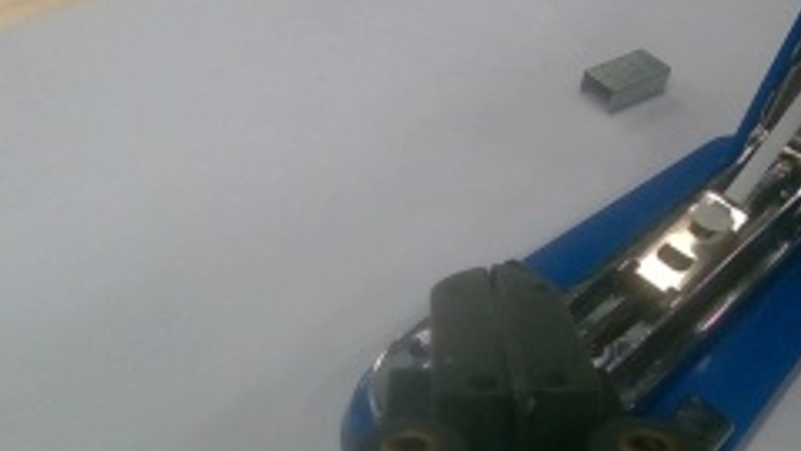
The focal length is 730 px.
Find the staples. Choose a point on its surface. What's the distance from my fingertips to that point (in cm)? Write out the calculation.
Where the fingertips would meet: pixel (479, 336), depth: about 11.4 cm
Staples: pixel (625, 81), depth: about 20.9 cm
Forward = object depth - fingertip depth = 20.9 - 11.4 = 9.5 cm
Right of the fingertips: about 5.0 cm
Down from the fingertips: about -6.7 cm
Total distance = sqrt(forward^2 + right^2 + down^2) = sqrt(9.5^2 + 5.0^2 + (-6.7)^2) = 12.7 cm
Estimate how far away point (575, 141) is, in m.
0.20
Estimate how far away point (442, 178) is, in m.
0.19
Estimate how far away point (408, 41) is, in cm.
22.9
